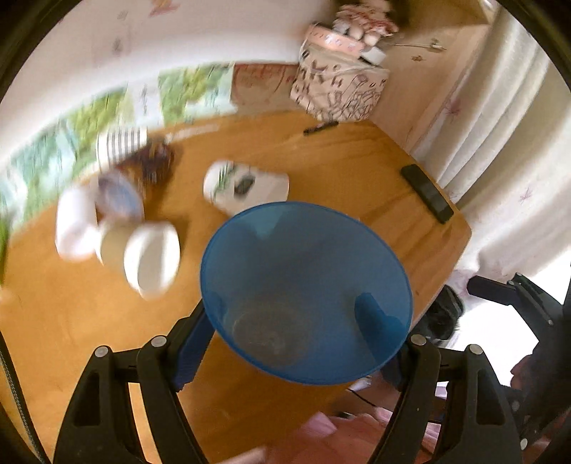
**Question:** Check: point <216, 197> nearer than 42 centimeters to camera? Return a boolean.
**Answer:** True

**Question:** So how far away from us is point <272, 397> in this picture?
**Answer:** 17.5 centimeters.

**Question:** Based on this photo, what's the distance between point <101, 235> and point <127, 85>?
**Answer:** 29.6 centimeters.

